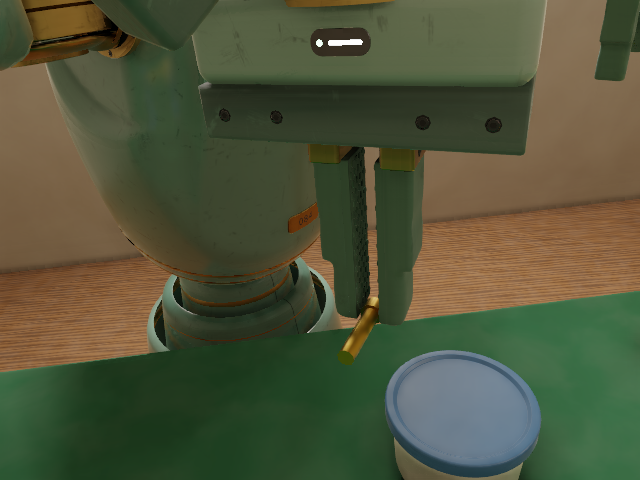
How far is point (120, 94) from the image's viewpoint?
1.505 ft

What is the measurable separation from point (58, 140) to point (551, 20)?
1.807 m

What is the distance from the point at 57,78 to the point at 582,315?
1.760 ft

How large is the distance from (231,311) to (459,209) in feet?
5.173

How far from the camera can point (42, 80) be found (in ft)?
5.636

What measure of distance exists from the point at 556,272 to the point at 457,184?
52.6 cm

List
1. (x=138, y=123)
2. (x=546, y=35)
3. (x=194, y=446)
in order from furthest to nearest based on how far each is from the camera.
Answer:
(x=546, y=35), (x=138, y=123), (x=194, y=446)

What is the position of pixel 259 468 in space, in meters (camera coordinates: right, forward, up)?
(-0.039, 0.328, -0.147)

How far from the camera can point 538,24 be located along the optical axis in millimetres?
134

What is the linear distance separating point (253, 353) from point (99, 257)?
184.5 cm

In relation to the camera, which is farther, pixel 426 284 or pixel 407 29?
pixel 426 284

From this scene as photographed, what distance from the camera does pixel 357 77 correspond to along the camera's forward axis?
15.7 centimetres

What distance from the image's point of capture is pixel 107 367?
421 millimetres

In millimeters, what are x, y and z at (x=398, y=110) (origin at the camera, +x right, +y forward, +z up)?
(24, 157, 40)

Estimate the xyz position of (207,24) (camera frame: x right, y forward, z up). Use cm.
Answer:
(-3.7, 16.6, 7.1)

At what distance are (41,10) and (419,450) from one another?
365 mm

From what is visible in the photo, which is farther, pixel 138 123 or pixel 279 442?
pixel 138 123

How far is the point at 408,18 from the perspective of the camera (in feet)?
0.467

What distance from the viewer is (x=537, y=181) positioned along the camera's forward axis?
210.8 centimetres

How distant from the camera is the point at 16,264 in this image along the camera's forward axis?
2041 millimetres

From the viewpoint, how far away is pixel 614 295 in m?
0.455

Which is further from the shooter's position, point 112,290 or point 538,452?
point 112,290

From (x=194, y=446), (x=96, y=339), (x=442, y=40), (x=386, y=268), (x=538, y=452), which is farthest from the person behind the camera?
(x=96, y=339)
